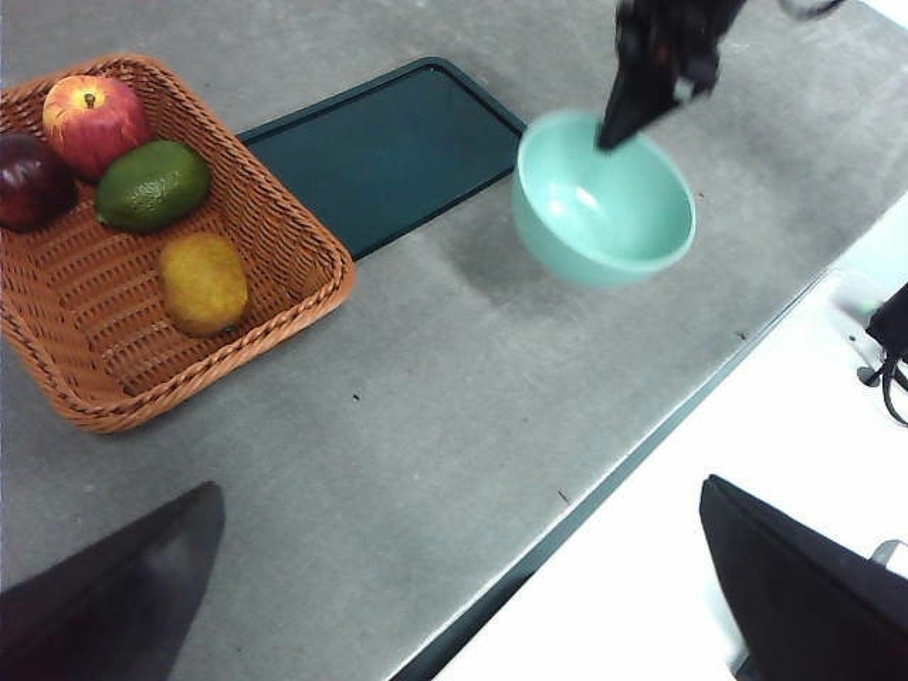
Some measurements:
Query: Need to know how long the green fruit @ [159, 180] is before moving on. [inches] Answer in JSON.
Result: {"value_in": 3.3}
